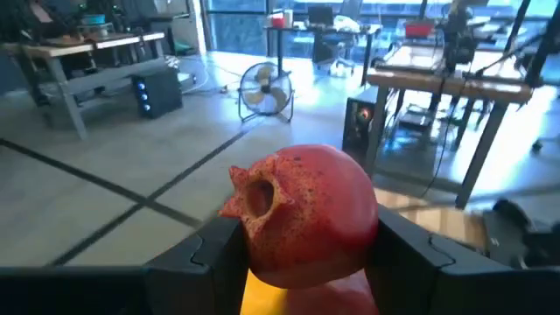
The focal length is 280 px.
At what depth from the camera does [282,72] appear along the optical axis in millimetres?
2902

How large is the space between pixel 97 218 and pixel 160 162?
2.194ft

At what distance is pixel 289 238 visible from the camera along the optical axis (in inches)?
2.95

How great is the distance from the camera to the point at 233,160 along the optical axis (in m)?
2.285

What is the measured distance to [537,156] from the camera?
2.278 metres

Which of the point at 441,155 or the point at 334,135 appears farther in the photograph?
the point at 334,135

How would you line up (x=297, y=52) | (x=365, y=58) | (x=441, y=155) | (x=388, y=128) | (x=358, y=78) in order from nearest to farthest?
(x=441, y=155), (x=388, y=128), (x=365, y=58), (x=358, y=78), (x=297, y=52)

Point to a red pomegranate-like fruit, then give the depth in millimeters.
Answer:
(302, 210), 75 millimeters

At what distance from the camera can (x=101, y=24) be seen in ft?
8.237

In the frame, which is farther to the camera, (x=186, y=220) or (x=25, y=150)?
(x=25, y=150)

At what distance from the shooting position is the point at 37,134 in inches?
107.90

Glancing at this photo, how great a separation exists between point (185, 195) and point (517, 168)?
2.457 meters

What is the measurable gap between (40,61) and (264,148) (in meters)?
2.111

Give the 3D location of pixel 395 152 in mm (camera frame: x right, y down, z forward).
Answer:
(904, -63, 2262)

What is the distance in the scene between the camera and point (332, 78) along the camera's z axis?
414.6 cm

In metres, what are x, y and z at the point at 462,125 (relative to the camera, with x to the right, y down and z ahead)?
(1.603, -0.311, 2.500)

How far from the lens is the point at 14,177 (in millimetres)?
2118

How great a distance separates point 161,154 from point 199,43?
292.7 cm
